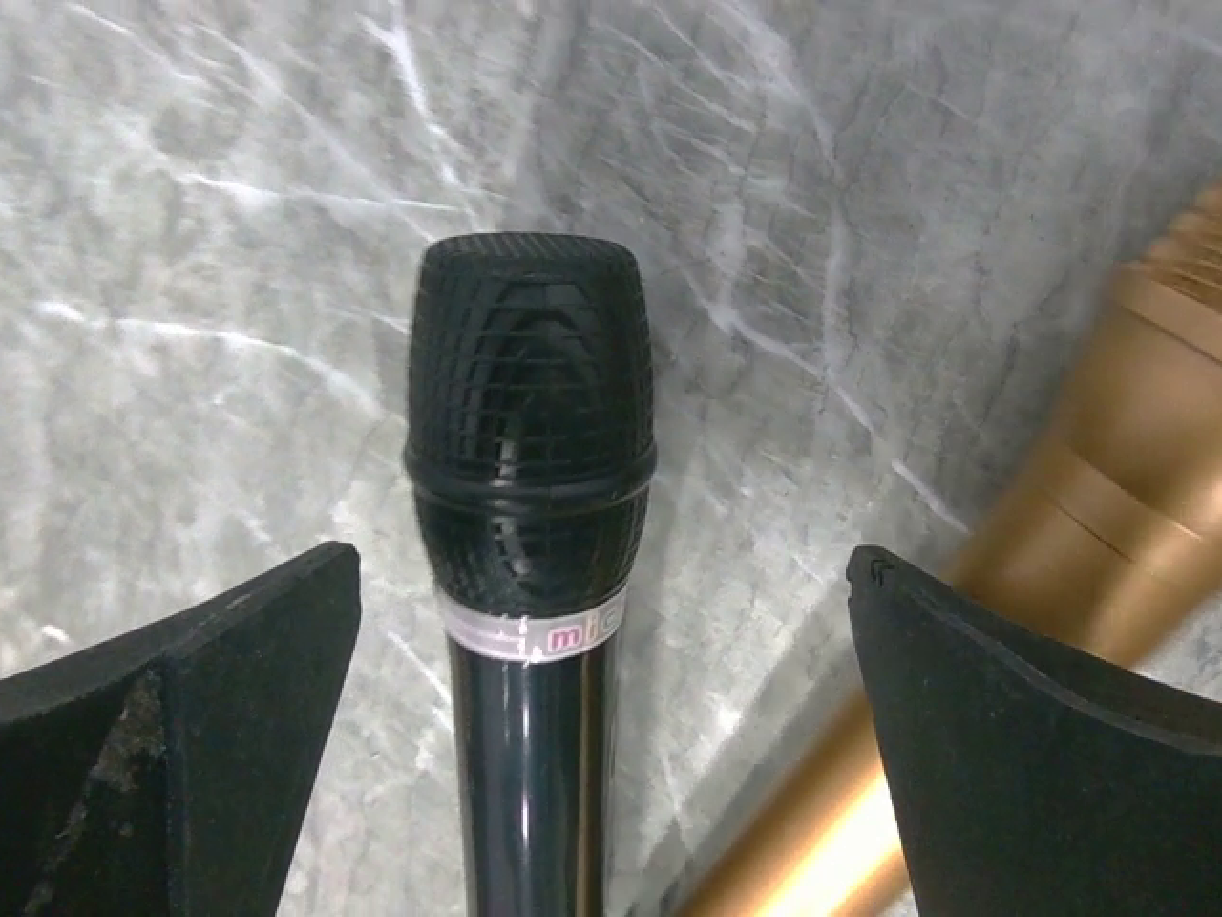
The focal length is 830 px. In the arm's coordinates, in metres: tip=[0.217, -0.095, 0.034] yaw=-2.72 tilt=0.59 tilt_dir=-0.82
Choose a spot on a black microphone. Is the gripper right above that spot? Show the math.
Black microphone: at (529, 453)
Going straight down, the gripper lands at: (599, 558)
Offset right in the image ≈ -0.007 m
Offset up in the image ≈ 0.024 m
Image right, in the arm's axes = (cos(yaw), sin(yaw)) = (cos(-2.72), sin(-2.72)) = (-0.912, -0.409)
Image up, in the arm's axes = (-sin(yaw), cos(yaw)) = (0.409, -0.912)
Move = offset right × image right + offset up × image up = -0.007 × (-0.912, -0.409) + 0.024 × (0.409, -0.912) = (0.016, -0.019) m
Target = tip + move = (0.217, -0.095) + (0.016, -0.019) = (0.233, -0.114) m
Distance to move = √(0.016² + (-0.019)²) = 0.025 m
Lined up (within 0.02 m)? 0.025 ≥ 0.02, so no
